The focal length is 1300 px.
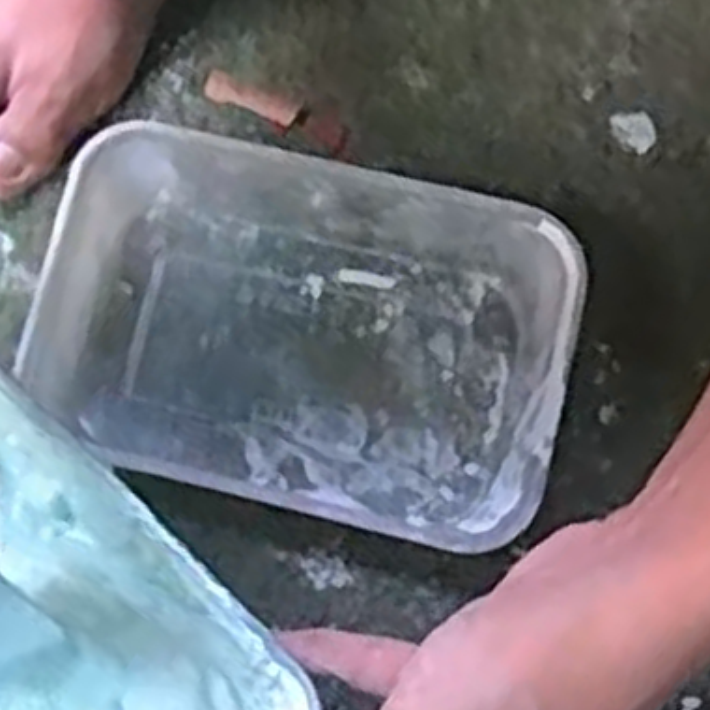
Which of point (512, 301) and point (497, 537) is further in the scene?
point (512, 301)

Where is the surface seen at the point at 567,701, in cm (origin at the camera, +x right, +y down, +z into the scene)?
(4.8, 7.8, 29.4)

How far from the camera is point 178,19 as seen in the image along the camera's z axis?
50.7 cm

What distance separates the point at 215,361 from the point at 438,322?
0.080 meters

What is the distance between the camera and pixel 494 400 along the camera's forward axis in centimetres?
46.5

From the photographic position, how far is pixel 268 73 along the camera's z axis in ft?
1.656

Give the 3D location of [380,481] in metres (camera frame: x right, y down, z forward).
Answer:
(0.009, 0.044, 0.451)

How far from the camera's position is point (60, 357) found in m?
0.451

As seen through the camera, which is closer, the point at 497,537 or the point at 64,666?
the point at 64,666

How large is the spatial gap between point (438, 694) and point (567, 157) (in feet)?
0.854

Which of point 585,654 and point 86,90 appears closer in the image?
point 585,654

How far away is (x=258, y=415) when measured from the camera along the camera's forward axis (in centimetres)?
45.5

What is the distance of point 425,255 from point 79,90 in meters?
0.137

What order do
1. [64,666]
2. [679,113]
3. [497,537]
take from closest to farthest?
[64,666] → [497,537] → [679,113]

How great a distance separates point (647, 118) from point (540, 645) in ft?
0.901

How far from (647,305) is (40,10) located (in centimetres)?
24.0

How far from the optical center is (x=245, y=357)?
0.460 m

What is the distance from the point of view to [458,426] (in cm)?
46.0

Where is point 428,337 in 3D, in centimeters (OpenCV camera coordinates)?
(2.5, -0.6, 46.8)

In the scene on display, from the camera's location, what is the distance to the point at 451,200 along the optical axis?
17.72 inches

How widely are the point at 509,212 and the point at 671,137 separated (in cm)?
9.9

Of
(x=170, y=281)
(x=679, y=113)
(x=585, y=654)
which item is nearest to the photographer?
(x=585, y=654)

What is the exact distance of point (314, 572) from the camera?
44.5cm
